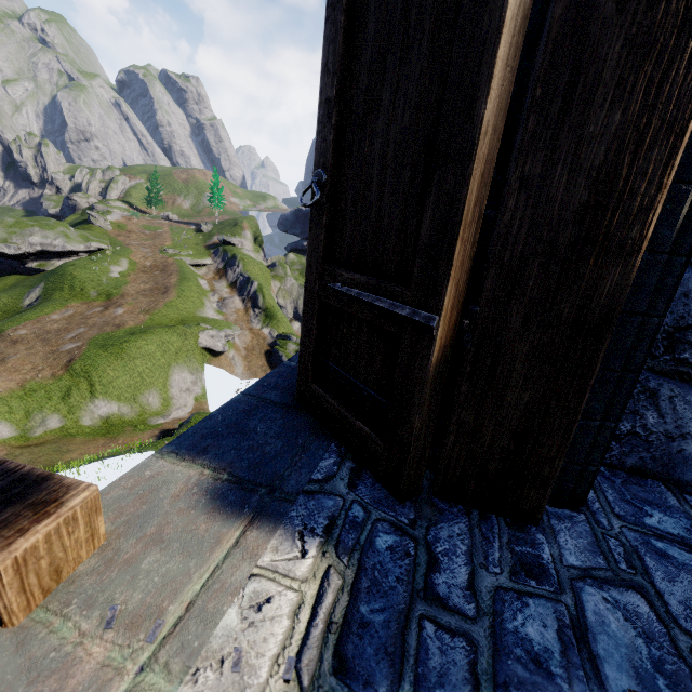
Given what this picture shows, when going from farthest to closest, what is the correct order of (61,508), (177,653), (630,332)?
(630,332), (61,508), (177,653)

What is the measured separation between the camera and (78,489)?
0.87 m

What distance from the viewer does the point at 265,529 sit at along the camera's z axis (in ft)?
3.40

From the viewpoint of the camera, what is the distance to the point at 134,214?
66625 millimetres

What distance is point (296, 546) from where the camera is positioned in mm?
1002

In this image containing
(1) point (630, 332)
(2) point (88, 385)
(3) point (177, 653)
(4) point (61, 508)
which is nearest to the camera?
(3) point (177, 653)

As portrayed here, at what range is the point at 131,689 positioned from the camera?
26.1 inches

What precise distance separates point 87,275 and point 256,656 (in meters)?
54.9

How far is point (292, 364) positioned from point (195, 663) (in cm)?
160

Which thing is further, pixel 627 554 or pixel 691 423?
pixel 691 423

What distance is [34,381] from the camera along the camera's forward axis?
96.6ft

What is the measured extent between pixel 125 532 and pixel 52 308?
162 ft

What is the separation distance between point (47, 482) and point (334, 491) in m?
0.82

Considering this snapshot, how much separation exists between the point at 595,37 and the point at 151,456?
1.77 meters

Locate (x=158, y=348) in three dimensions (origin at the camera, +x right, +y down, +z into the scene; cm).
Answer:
(-1894, 27, 3494)

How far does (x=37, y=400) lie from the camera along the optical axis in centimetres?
2862

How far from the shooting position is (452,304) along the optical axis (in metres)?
0.99

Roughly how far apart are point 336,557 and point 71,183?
10689cm

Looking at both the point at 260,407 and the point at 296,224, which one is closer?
the point at 260,407

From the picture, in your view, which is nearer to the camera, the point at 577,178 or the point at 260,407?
the point at 577,178

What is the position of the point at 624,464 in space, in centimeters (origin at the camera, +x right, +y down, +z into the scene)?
(125, 53, 155)

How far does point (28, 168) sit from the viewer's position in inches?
3100

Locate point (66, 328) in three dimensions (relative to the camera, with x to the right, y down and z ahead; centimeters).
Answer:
(-2870, -183, 3553)
